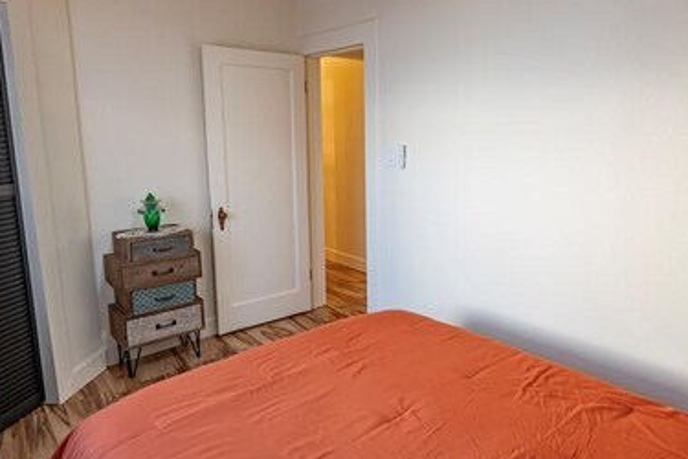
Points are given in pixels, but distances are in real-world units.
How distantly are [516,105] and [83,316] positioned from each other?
2694 mm

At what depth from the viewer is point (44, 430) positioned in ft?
8.57

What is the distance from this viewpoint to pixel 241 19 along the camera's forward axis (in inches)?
136

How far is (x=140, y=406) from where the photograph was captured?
1.54 meters

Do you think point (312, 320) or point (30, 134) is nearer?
point (30, 134)

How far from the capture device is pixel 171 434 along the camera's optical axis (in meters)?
1.40

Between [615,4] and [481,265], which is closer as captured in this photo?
[615,4]

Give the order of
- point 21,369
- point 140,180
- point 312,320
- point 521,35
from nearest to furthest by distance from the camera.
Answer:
point 521,35, point 21,369, point 140,180, point 312,320

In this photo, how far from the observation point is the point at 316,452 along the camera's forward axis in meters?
1.31

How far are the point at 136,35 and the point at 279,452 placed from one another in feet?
8.86

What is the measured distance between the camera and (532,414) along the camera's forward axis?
143 cm

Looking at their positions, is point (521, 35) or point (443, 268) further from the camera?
point (443, 268)

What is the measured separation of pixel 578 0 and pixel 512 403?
168 centimetres

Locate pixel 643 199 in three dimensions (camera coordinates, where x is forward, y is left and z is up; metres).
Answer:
(1.90, -1.23, 0.12)

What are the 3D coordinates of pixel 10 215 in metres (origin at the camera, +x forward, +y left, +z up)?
(2.59, 1.62, 0.07)

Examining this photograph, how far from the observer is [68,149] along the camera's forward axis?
286cm

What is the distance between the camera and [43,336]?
2762 mm

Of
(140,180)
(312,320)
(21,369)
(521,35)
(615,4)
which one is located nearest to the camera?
(615,4)

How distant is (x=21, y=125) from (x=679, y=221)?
2999 mm

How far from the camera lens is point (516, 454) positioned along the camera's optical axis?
126 cm

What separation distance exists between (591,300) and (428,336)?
796mm

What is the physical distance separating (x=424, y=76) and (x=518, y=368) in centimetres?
172

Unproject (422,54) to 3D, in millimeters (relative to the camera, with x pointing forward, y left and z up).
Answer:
(2724, -460, 998)
